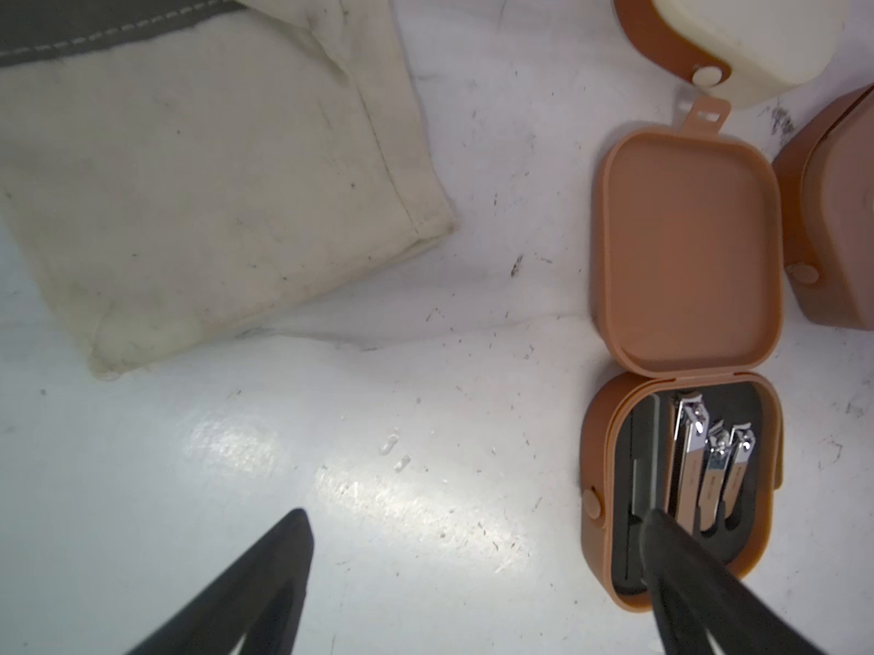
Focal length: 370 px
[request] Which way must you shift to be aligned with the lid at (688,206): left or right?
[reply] right
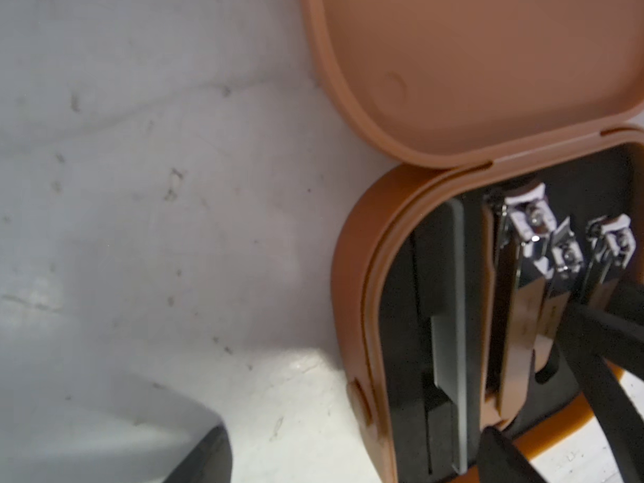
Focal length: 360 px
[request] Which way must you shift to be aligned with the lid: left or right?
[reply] right
